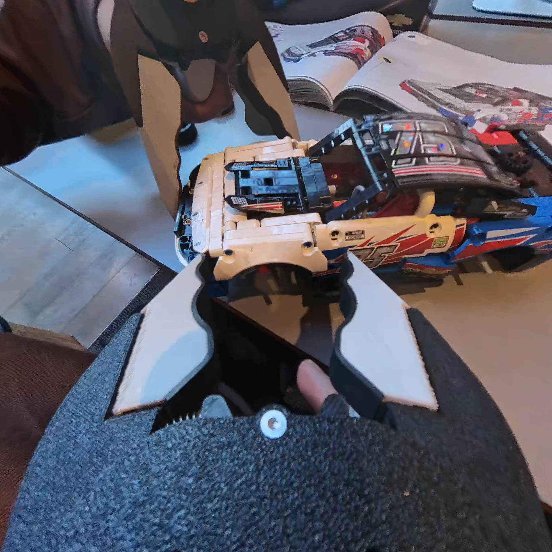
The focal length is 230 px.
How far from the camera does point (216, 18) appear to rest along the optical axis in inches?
6.22

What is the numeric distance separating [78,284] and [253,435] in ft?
4.468

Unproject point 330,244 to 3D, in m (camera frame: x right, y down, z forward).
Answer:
(0.034, -0.020, 0.146)

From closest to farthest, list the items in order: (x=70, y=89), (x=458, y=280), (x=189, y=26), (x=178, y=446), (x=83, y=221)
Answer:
(x=178, y=446)
(x=189, y=26)
(x=458, y=280)
(x=70, y=89)
(x=83, y=221)

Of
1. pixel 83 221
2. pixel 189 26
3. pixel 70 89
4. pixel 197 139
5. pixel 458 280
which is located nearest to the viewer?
pixel 189 26

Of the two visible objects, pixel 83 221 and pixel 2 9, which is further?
pixel 83 221

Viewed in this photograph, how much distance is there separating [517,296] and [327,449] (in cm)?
21.9

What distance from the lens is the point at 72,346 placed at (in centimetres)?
86.0

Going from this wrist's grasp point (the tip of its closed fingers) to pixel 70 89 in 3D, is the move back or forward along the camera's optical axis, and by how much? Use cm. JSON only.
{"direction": "forward", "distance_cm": 5.7}

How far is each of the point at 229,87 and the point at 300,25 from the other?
362 mm

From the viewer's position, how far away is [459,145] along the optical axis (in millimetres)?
151

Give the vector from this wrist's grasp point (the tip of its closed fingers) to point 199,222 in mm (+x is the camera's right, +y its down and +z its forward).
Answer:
(-52, -22, 6)

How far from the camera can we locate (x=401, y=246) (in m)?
0.152

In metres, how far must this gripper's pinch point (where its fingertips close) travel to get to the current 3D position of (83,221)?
1.536

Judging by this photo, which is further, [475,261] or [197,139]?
[197,139]

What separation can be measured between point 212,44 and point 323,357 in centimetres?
23.8

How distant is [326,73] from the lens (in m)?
0.298

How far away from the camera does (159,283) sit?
3.372ft

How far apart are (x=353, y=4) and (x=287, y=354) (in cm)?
53.9

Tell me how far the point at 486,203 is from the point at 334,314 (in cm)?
12.0

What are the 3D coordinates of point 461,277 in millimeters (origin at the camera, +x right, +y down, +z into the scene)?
(152, 1, 190)

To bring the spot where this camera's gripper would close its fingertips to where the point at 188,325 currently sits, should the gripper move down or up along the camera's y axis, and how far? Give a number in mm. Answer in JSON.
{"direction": "down", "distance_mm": 31}

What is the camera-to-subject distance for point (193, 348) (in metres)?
0.074

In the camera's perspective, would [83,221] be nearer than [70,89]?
No

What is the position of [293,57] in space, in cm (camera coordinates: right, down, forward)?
(2.6, -32.2, 34.1)

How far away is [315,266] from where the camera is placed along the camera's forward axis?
149mm

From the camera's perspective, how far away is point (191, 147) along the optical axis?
309 mm
